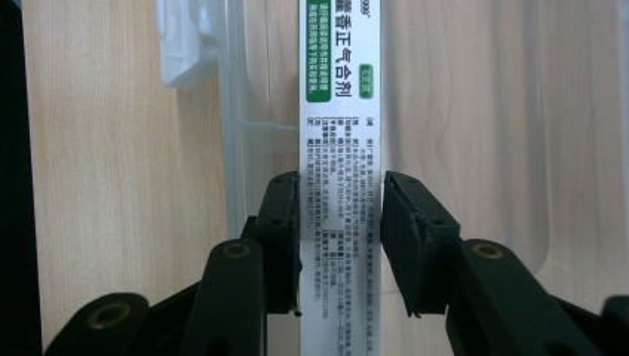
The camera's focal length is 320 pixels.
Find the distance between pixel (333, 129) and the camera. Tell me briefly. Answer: The camera is 94 mm from pixel (333, 129).
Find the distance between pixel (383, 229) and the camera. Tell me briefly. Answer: Estimated at 99 mm.
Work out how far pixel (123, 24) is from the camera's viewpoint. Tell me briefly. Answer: 196 mm from the camera.
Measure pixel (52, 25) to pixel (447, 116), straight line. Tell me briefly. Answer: Best guess: 250 mm.
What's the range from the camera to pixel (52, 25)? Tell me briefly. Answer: That's 194 mm.
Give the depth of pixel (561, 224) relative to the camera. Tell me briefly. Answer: The depth is 207 mm.
